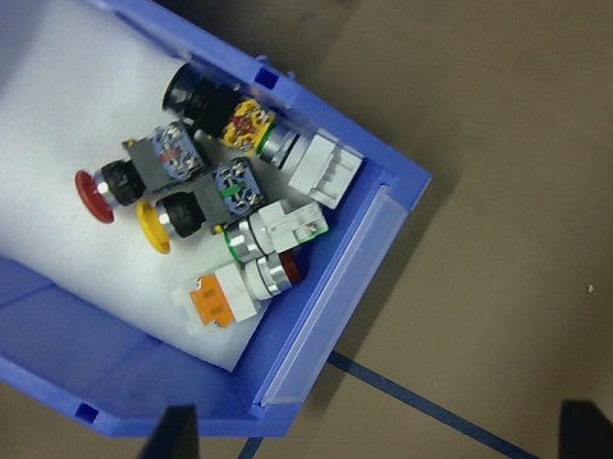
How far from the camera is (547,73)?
40.7 cm

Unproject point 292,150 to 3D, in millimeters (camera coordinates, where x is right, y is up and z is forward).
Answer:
(-9, 49, 366)

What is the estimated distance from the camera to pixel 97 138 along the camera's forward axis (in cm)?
40.1

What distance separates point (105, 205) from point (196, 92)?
93mm

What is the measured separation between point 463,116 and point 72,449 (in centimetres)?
37.7

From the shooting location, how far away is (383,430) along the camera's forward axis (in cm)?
44.5

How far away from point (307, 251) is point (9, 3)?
0.254m

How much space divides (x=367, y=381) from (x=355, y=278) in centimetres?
11.6

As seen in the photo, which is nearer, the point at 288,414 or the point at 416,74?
the point at 288,414

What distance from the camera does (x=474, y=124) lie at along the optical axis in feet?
1.357

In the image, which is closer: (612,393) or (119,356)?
(119,356)

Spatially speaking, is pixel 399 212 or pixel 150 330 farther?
pixel 150 330

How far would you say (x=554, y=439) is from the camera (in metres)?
0.440

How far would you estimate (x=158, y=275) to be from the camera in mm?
409

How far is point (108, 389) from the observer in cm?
32.3

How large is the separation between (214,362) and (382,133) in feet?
0.649

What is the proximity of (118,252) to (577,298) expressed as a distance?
1.075ft

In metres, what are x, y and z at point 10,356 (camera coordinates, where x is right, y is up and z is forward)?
(-0.148, -0.064, 0.308)

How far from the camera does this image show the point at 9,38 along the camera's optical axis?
39.2cm

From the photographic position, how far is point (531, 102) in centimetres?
41.0

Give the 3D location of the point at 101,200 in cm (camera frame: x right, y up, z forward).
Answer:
(-12.8, 1.9, 37.7)
